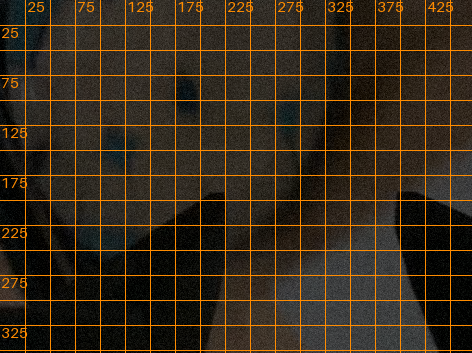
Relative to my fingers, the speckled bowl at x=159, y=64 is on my left.
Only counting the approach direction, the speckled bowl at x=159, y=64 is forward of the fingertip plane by 143 millimeters.
